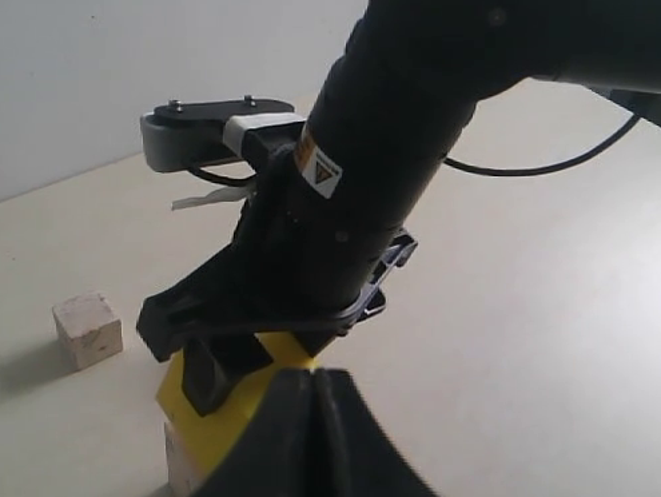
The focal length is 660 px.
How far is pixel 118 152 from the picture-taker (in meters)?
0.711

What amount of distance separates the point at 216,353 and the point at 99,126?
0.450 meters

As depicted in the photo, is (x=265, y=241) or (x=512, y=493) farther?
(x=512, y=493)

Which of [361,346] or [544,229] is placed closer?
[361,346]

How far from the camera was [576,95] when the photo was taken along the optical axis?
0.952 metres

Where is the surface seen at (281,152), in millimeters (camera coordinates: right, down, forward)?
(-22, -43, 293)

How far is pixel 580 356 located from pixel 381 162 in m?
0.419

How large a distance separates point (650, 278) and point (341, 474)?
2.258 feet

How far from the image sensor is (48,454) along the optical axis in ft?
1.539

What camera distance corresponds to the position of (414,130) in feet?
0.819

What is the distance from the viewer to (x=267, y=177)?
0.288 m

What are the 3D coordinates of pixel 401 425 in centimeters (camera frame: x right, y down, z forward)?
(5.6, 14.0, 52.4)

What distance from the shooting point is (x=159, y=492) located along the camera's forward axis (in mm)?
460

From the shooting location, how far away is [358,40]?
0.809 feet

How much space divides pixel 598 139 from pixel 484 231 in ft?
0.906

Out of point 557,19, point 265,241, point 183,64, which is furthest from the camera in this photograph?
point 183,64

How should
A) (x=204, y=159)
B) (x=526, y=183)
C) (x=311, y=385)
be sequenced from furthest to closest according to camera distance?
(x=526, y=183), (x=204, y=159), (x=311, y=385)

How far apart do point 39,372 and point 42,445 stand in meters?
0.065

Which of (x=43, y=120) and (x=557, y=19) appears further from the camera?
(x=43, y=120)

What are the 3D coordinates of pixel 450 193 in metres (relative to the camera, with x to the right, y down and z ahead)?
(0.136, -0.063, 0.750)

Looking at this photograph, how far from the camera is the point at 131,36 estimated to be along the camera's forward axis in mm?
640

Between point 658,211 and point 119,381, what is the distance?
619mm

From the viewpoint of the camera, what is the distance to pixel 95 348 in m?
0.516
